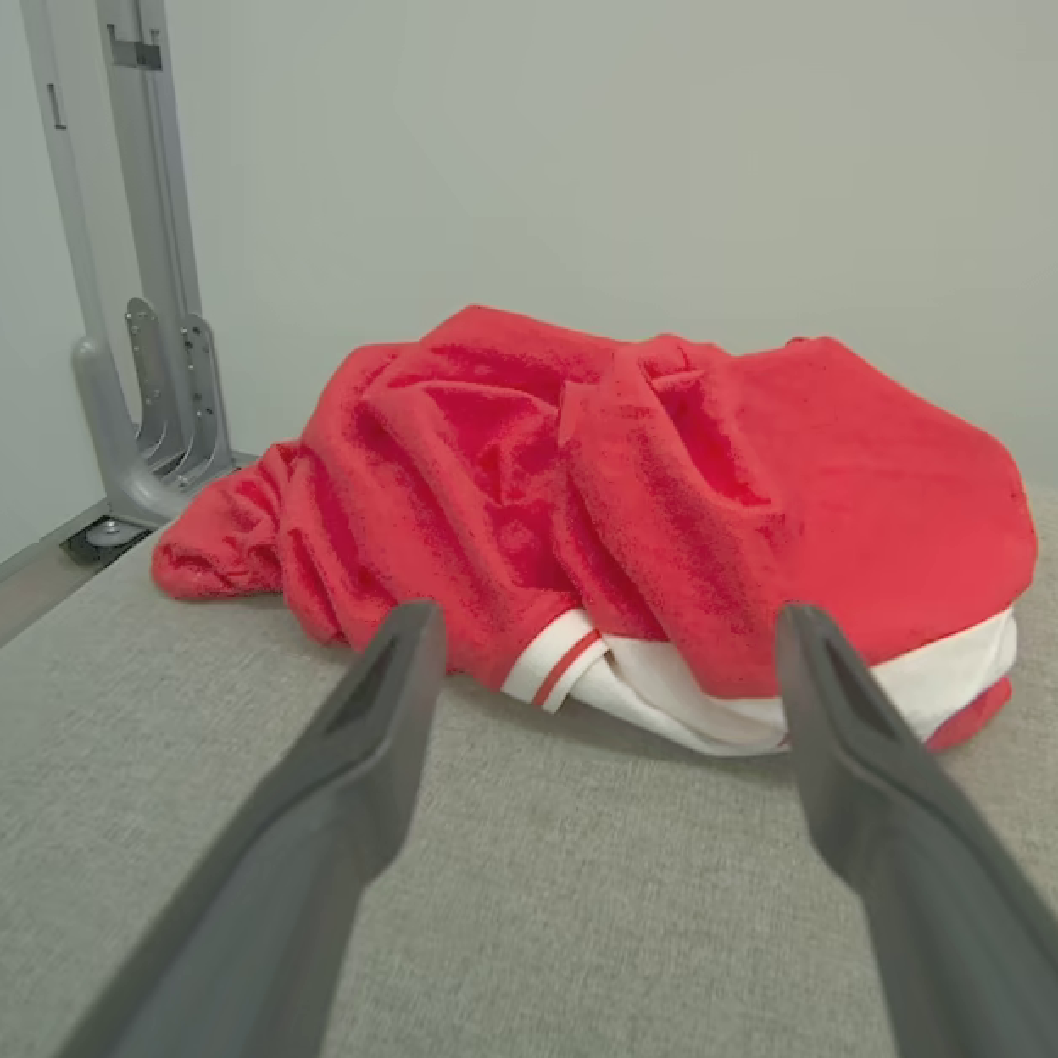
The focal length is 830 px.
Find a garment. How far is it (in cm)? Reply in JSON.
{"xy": [650, 492], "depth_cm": 24.4}
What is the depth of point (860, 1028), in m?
0.20
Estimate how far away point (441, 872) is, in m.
0.22
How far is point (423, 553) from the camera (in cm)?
27.2
